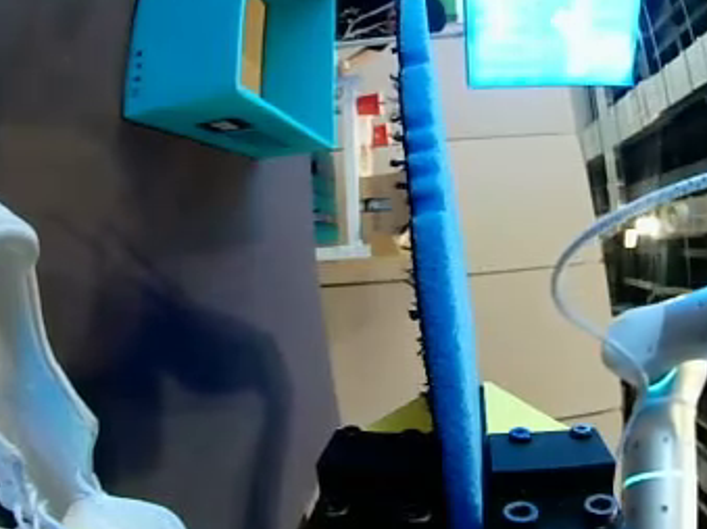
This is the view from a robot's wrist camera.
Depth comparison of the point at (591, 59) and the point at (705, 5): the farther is the point at (705, 5).
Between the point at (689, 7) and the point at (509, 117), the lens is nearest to the point at (509, 117).
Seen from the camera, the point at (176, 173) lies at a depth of 0.50m.
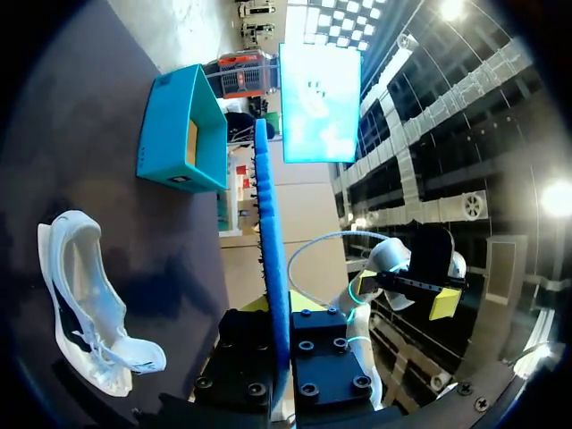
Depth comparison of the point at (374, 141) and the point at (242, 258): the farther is the point at (374, 141).
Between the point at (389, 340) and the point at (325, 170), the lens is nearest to the point at (325, 170).
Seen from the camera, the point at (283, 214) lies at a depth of 2.43m.
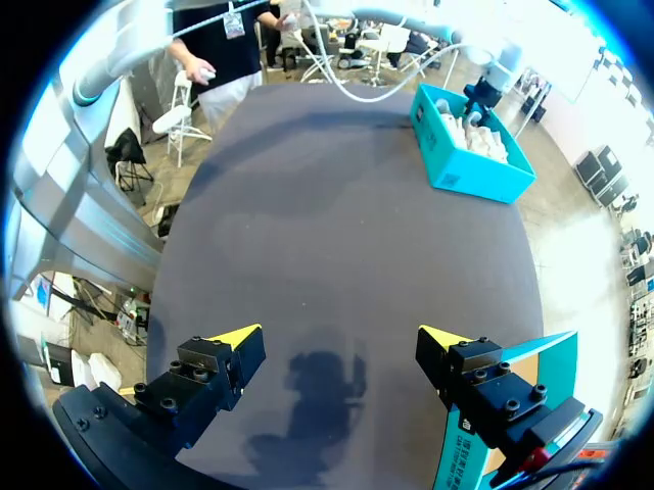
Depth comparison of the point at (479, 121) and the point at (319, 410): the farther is the point at (479, 121).
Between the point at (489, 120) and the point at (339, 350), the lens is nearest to the point at (339, 350).
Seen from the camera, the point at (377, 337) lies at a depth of 0.35m.
